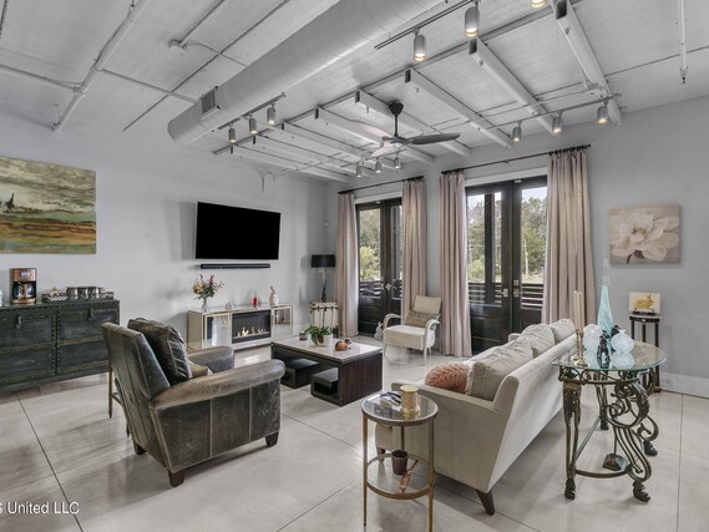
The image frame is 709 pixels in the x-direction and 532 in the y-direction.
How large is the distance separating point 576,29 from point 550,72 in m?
0.89

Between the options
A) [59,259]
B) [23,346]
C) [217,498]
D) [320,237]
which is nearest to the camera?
[217,498]

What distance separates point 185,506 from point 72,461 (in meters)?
1.20

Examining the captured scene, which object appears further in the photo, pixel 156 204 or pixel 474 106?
pixel 156 204

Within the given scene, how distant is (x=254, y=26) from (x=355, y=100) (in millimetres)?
1237

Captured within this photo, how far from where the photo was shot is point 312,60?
269 centimetres

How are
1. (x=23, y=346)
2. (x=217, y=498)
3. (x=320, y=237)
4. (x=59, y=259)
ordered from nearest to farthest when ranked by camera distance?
(x=217, y=498), (x=23, y=346), (x=59, y=259), (x=320, y=237)

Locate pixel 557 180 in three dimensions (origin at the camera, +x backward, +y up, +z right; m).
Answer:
(-4.88, 1.14, 2.70)

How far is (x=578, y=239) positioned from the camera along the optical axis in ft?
15.4

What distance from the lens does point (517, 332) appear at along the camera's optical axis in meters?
5.42

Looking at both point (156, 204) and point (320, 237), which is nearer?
point (156, 204)

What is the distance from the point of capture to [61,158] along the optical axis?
4.92m

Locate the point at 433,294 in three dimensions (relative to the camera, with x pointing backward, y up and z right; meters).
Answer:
(-6.28, -0.48, 1.33)

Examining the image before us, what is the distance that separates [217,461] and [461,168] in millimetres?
5042

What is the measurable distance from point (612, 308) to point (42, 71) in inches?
262

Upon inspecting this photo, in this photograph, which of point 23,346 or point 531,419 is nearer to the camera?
point 531,419

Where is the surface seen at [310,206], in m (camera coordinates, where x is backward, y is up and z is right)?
(-7.86, 1.24, -0.89)

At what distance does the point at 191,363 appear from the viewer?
3.17 meters

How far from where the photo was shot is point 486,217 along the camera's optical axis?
5.74 metres

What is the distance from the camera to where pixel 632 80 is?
143 inches

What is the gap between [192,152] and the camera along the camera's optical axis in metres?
6.06

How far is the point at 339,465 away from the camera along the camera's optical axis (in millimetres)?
2737

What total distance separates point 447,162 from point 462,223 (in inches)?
43.4
